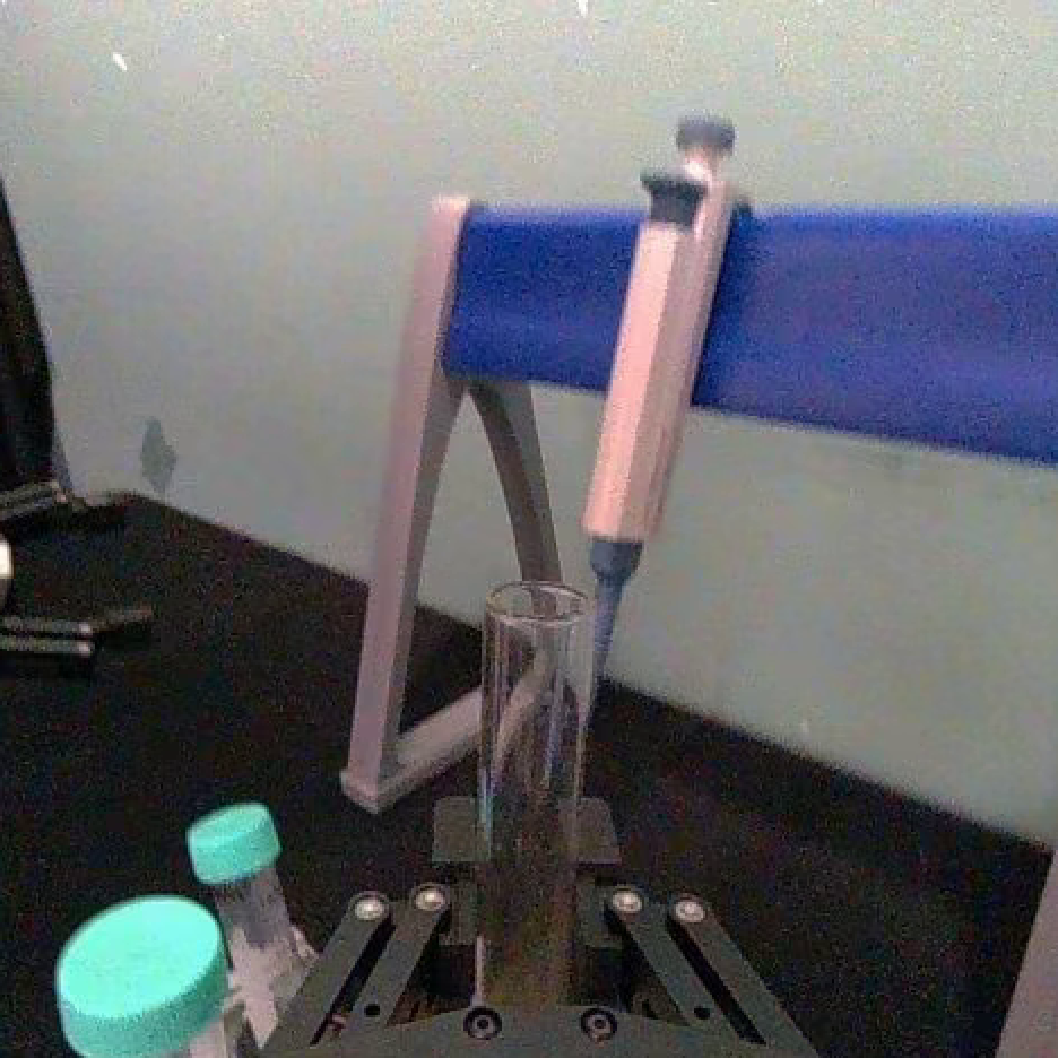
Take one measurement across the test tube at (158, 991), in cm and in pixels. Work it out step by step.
Real size ≈ 3.3 cm
Opposite edges: (58, 998), (225, 987)
Size in the image = √((225 - 58)² + (998 - 987)²) = 167 px
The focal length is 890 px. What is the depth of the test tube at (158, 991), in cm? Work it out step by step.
Distance = focal length · real size / size in the image = 890 · 3.3 / 167 = 17.6 cm
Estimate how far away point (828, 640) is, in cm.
43.6
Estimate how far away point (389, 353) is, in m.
0.59
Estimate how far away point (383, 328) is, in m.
0.59
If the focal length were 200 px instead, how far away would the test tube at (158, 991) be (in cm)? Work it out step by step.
Distance = focal length · real size / size in the image = 200 · 3.3 / 167 = 4.0 cm
